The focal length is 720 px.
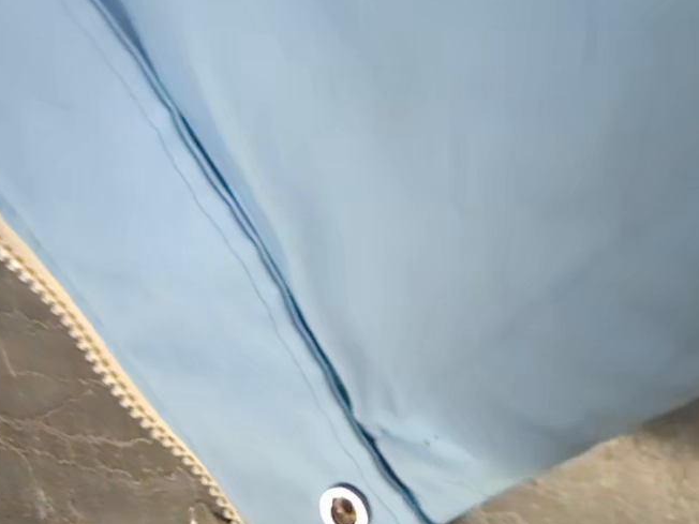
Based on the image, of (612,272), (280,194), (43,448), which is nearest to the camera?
(612,272)

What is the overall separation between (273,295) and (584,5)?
0.257ft

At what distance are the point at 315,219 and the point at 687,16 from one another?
0.07 meters

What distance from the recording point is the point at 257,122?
136 millimetres

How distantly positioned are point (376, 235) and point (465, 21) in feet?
0.12

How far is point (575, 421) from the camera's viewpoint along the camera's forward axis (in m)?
0.12

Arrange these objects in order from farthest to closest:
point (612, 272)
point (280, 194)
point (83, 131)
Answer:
point (83, 131), point (280, 194), point (612, 272)

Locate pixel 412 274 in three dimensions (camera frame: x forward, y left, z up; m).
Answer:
(0.127, -0.012, -0.003)

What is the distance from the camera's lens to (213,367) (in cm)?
16.6

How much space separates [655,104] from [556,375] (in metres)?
0.04

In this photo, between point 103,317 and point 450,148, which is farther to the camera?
point 103,317

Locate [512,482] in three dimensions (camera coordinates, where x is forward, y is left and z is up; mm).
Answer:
(128, -31, -39)

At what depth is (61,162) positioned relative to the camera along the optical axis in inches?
6.60

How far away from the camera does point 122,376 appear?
0.19 metres

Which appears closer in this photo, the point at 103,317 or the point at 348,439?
the point at 348,439

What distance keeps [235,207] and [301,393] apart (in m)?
0.04

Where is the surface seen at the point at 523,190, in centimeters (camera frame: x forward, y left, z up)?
(10.9, -2.7, 1.0)

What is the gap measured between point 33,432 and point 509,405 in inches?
7.70

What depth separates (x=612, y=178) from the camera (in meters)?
0.10

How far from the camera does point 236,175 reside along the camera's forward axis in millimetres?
145

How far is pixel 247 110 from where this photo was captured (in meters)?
0.14

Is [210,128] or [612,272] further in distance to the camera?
[210,128]

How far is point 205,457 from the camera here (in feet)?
0.58
